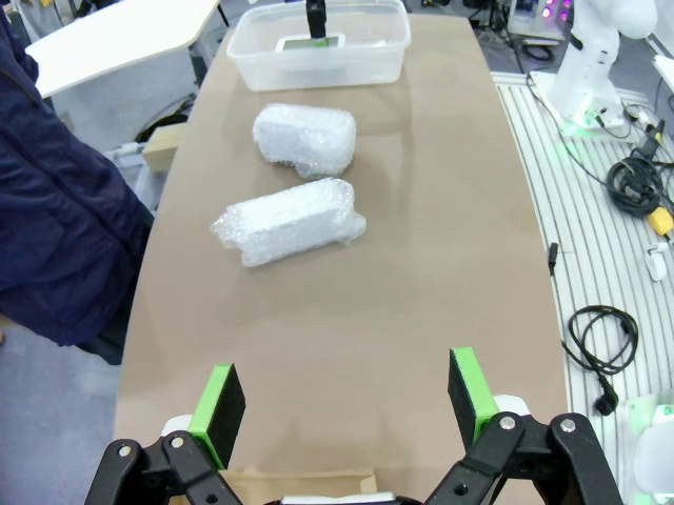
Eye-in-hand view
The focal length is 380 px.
Q1. Which of these is closer to the viewer: pixel x=216, y=75 or pixel x=36, y=225?
A1. pixel x=36, y=225

Q2. I want to know how far pixel x=640, y=378 is from pixel x=493, y=442.
A2. 672 millimetres

Q3. Next, the distance between pixel x=216, y=75 and pixel x=473, y=177.
A3. 571 millimetres

